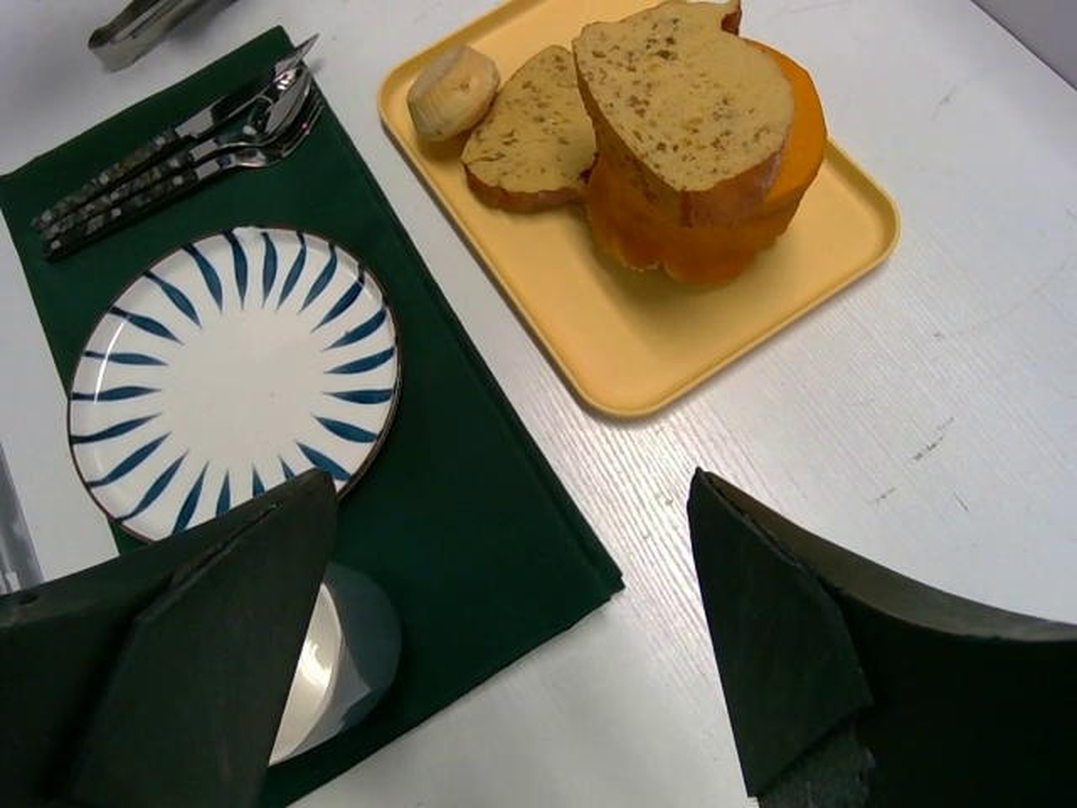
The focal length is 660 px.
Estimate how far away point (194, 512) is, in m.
0.37
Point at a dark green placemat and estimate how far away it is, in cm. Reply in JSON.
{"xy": [458, 520], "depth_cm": 35.4}
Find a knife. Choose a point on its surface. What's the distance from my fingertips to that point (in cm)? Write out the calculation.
Where the fingertips would meet: at (511, 487), depth ≈ 14.9 cm
Knife: at (204, 122), depth ≈ 45.7 cm
Ahead = object depth − fingertip depth = 45.7 − 14.9 = 30.8 cm
Right of the fingertips ≈ -22.8 cm
Down from the fingertips ≈ -22.1 cm
Distance = √(ahead² + right² + down²) = √(30.8² + (-22.8)² + (-22.1)²) = 44.2 cm
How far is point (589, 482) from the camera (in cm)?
36.9
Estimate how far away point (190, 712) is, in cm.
8.7
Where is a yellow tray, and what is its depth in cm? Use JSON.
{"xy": [633, 340], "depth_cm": 39.0}
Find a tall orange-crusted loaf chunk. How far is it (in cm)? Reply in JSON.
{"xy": [636, 234], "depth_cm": 36.4}
